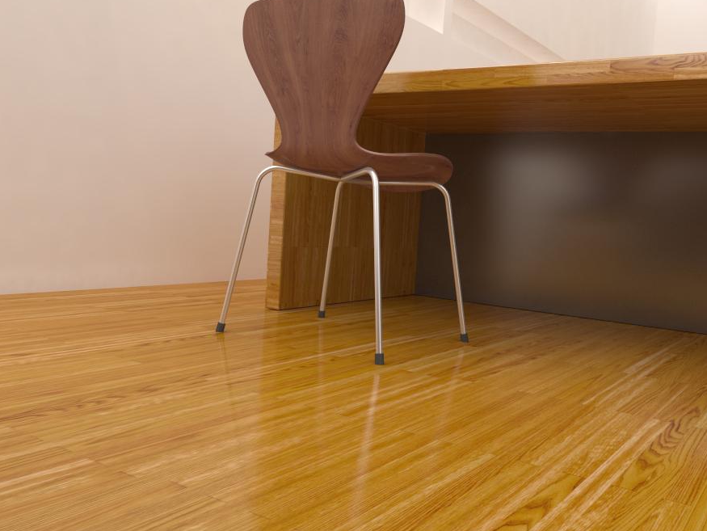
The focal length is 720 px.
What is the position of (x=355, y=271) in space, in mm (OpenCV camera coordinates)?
(5, 20, 2188)

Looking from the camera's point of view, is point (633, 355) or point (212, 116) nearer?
point (633, 355)

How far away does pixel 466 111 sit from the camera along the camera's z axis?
191 centimetres

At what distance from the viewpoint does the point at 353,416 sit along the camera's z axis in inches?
38.1

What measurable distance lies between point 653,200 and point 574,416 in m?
1.21

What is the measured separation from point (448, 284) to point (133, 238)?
1.03 metres

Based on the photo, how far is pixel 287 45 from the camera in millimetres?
1422

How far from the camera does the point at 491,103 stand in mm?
1747

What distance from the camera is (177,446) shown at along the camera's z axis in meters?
0.81

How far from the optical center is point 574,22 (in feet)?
17.3

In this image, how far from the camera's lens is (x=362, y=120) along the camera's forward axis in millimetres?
2143

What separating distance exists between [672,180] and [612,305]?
397 millimetres

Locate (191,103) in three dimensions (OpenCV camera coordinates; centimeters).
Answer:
(-53, -53, 235)

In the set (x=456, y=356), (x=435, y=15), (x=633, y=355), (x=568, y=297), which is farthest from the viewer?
(x=435, y=15)

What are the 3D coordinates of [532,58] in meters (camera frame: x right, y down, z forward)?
(1.30, -1.50, 5.22)

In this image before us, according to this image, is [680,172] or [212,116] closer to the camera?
[680,172]

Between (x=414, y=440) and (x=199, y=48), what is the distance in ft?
6.01

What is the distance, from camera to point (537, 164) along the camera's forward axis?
2240 millimetres

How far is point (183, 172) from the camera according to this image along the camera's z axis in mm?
2346

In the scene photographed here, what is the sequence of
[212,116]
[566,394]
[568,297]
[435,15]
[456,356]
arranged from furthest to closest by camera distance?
1. [435,15]
2. [212,116]
3. [568,297]
4. [456,356]
5. [566,394]

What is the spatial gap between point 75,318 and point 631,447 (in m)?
1.20

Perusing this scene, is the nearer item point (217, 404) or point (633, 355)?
point (217, 404)

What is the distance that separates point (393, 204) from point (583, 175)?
0.60m
